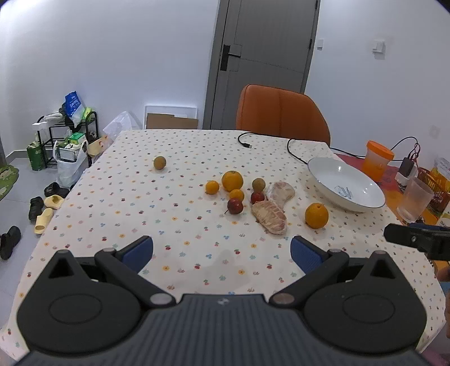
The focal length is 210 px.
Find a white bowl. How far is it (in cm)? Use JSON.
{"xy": [365, 197], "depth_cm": 41.9}
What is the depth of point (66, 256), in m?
0.072
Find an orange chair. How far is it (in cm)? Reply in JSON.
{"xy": [281, 112], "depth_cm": 81.1}
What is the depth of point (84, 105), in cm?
151.6
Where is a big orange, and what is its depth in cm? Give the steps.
Pixel: (317, 216)
Edges: (316, 202), (316, 229)
Span in pixels = 229 - 202 = 27 px
Actual span: about 4.3 cm
Depth = focal length * actual span / span in pixels = 210 * 4.3 / 27 = 33.4 cm
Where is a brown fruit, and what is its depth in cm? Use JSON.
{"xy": [258, 184], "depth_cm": 38.0}
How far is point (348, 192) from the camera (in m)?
0.430
